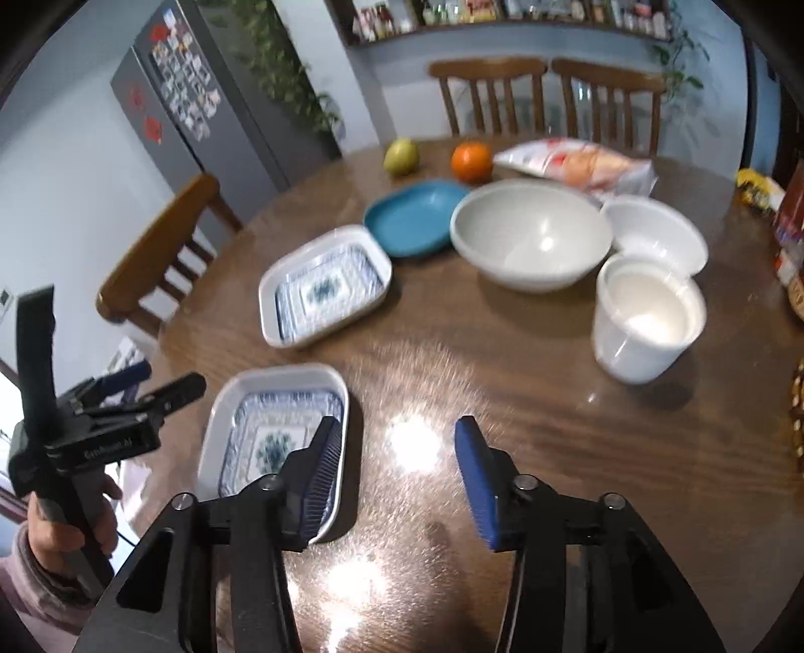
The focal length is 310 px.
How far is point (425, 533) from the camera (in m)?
0.177
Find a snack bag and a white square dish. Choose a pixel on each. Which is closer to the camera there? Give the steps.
Snack bag: at (587, 166), depth ~ 27.8 cm
White square dish: at (333, 280), depth ~ 34.3 cm
Compare the depths: 27.8 < 34.3
Closer to the camera: snack bag
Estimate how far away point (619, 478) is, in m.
0.156
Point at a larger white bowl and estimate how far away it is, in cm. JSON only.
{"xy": [534, 236], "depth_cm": 28.2}
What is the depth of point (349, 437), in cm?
23.3
